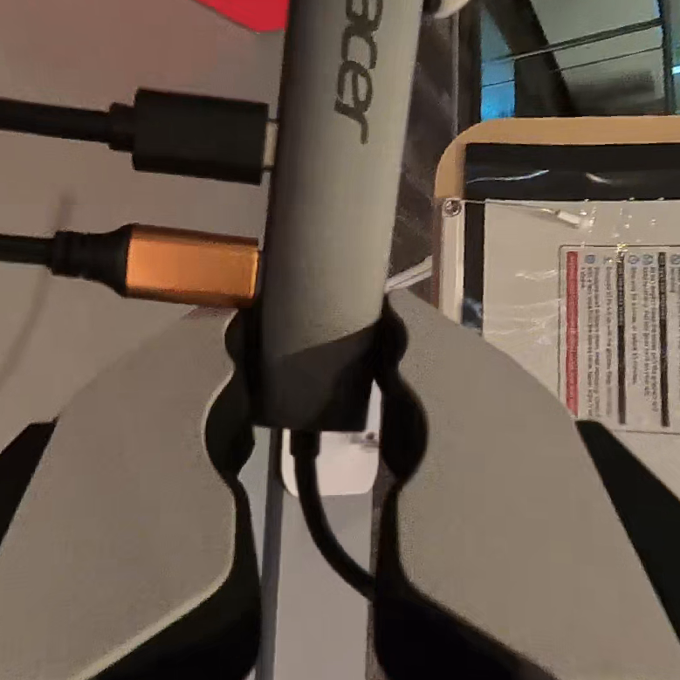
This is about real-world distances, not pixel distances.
Input: Tell me the distance between pixel (x=6, y=525) and pixel (x=497, y=676). No need to be exact.
Output: 55 mm.
Input: What's the as-the-crow-flies distance from pixel (x=218, y=440) to pixel (x=543, y=490)? No need to be exact.
Output: 43 mm.
Input: I want to know how far pixel (x=543, y=490) is from the camera. No need to be exact.
Output: 85 mm.
Input: Which one's nearer, pixel (x=151, y=467) or pixel (x=585, y=377)?
Output: Pixel (x=151, y=467).
Input: Along the viewing direction, how far away is pixel (x=218, y=440)? No need to be exact.
Output: 96 mm.
Input: Tell me how far into the scene pixel (x=497, y=676) sits, measured from the camera. No need to be exact.
Output: 66 mm.
